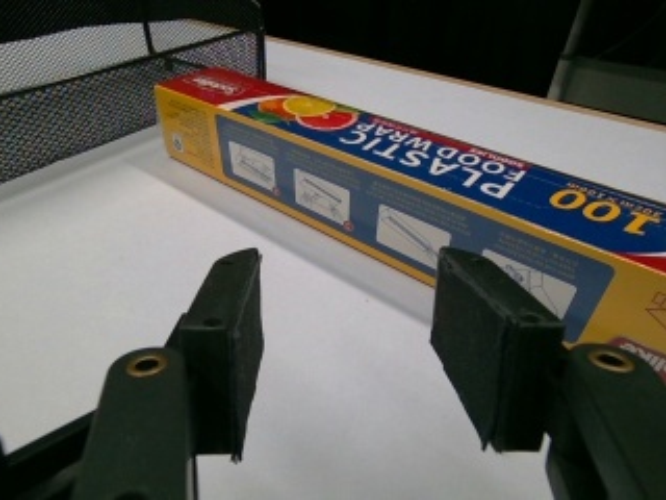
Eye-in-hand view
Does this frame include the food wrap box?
Yes
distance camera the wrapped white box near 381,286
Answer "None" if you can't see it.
None
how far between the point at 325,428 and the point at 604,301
Roughly 11.4cm
